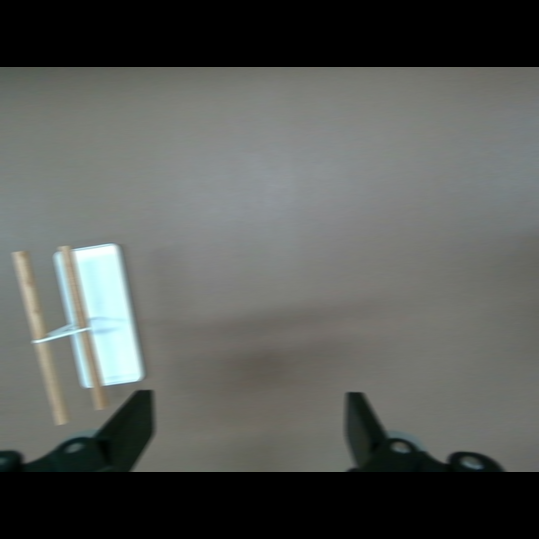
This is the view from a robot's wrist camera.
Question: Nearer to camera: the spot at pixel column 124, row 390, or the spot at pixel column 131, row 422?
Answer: Comparing how far the spot at pixel column 124, row 390 and the spot at pixel column 131, row 422 are from the camera, the nearer is the spot at pixel column 131, row 422.

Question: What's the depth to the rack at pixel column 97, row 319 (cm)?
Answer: From where the picture was taken, the rack at pixel column 97, row 319 is about 55.4 cm away.

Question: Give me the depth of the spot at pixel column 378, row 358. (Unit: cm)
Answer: From the lens, the spot at pixel column 378, row 358 is about 56.2 cm away.

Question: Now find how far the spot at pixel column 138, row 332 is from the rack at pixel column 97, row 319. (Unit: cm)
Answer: Measured point to point, the rack at pixel column 97, row 319 and the spot at pixel column 138, row 332 are 7.2 cm apart.

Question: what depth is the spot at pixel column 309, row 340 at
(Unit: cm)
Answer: From the lens, the spot at pixel column 309, row 340 is about 56.0 cm away.

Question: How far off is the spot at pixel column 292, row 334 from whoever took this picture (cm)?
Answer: The spot at pixel column 292, row 334 lies at roughly 55.9 cm from the camera.

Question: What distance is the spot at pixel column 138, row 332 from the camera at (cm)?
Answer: The depth at the spot at pixel column 138, row 332 is 56.0 cm.

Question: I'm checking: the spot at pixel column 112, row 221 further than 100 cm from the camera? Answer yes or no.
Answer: no

